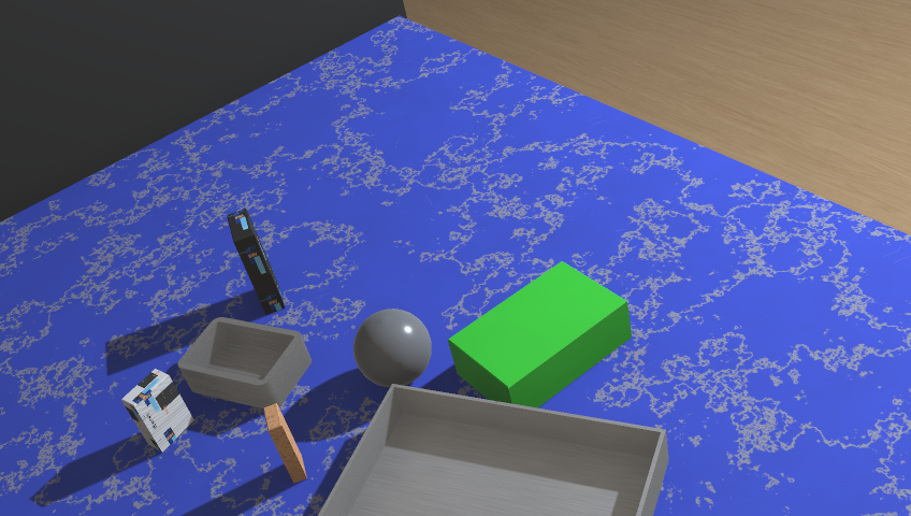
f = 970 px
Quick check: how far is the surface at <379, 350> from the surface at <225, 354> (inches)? 7.5
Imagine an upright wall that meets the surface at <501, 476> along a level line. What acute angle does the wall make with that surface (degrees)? 90
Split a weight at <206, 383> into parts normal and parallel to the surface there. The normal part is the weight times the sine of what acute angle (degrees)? 0
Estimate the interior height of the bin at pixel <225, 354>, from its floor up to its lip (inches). 1.0
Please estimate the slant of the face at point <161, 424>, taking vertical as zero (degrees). 0
